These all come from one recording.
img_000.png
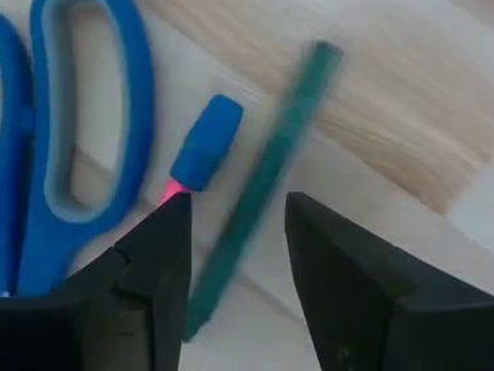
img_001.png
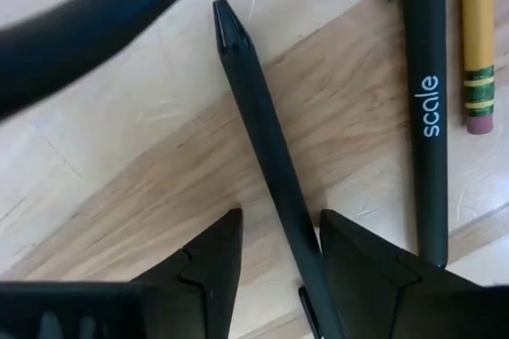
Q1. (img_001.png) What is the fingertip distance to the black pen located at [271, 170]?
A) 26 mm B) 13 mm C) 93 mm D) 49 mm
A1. A

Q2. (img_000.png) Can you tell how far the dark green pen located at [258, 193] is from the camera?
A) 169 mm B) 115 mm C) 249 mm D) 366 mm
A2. B

